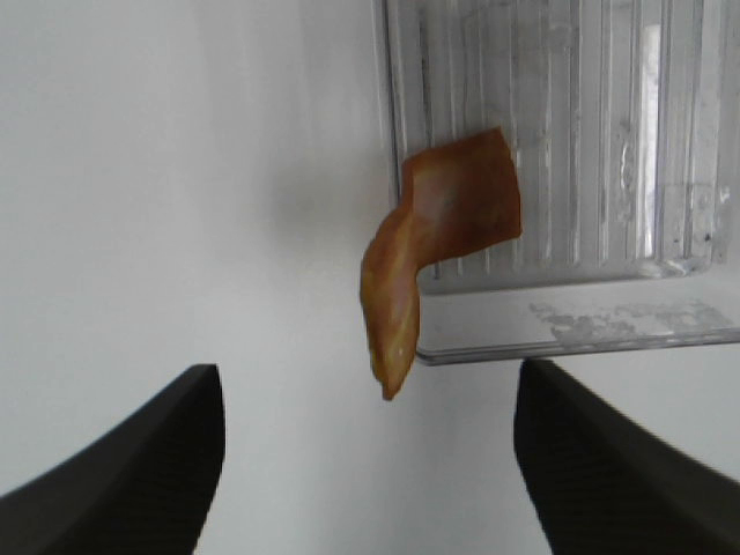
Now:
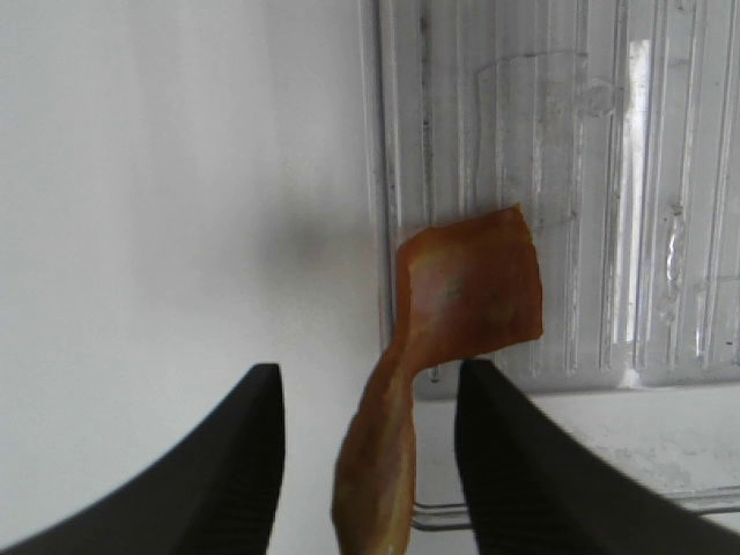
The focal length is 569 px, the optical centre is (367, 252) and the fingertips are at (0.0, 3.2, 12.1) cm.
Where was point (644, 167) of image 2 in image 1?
[598, 92]
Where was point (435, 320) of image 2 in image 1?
[435, 225]
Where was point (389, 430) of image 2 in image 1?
[398, 263]
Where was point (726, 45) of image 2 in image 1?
out of view
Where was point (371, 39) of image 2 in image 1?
out of view
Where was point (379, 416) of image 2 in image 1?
[388, 243]
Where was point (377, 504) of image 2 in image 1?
[390, 307]
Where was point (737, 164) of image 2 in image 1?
[675, 88]
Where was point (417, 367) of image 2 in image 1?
[422, 262]
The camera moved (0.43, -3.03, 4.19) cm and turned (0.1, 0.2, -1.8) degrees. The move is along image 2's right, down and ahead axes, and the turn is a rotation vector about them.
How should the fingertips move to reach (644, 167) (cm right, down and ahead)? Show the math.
In image 1: (598, 92)
Lens distortion: small
Corrected for the turn = (598, 92) rotated by (-0.1, -0.2, 1.8) degrees = (600, 101)
Parallax in y = 101 - 167 = -66 px
Pixels from centre = 101 - 252 = -151 px
Depth = (focal length * move down - pixels from centre * move ahead) / parallax = (569 * (-3.03) - (-151) * 4.19) / (-66) = (-1724.07 - (-632.69)) / (-66) = -1091.38 / (-66) = 16.5 cm
Right of the camera = (x - centre x) * depth / focal length = (644 - 367) * 16.5 / 569 = 8.0 cm
Down from the camera = (y - centre y) * depth / focal length = (167 - 252) * 16.5 / 569 = -2.5 cm
From the fingertips = (right, down, depth) - fingertips = (8.0, -2.5, 16.5) - (0.0, 3.2, 12.1) = (8.0, -5.7, 4.4) cm
Between the fingers? no
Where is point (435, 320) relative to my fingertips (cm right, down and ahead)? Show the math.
In image 1: (435, 225)
Lens distortion: small
Corrected for the turn = (435, 225) rotated by (-0.1, -0.2, 1.8) degrees = (434, 228)
Parallax in y = 228 - 320 = -92 px
Pixels from centre = 228 - 252 = -24 px
Depth = (focal length * move down - pixels from centre * move ahead) / parallax = (569 * (-3.03) - (-24) * 4.19) / (-92) = (-1724.07 - (-100.56)) / (-92) = -1623.51 / (-92) = 17.6 cm
Right of the camera = (x - centre x) * depth / focal length = (435 - 367) * 17.6 / 569 = 2.1 cm
Down from the camera = (y - centre y) * depth / focal length = (320 - 252) * 17.6 / 569 = 2.1 cm
From the fingertips = (right, down, depth) - fingertips = (2.1, 2.1, 17.6) - (0.0, 3.2, 12.1) = (2.1, -1.1, 5.5) cm
Between the fingers? no
